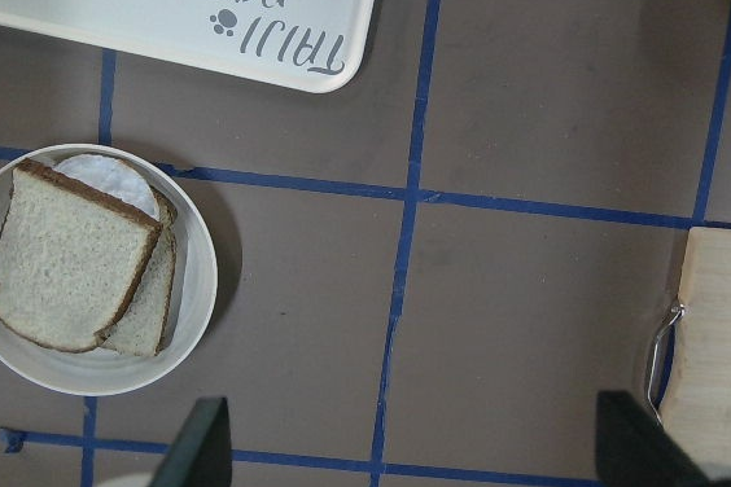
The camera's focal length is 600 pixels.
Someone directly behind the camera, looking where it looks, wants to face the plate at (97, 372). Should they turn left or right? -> left
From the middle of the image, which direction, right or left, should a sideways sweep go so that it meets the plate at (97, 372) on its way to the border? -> left
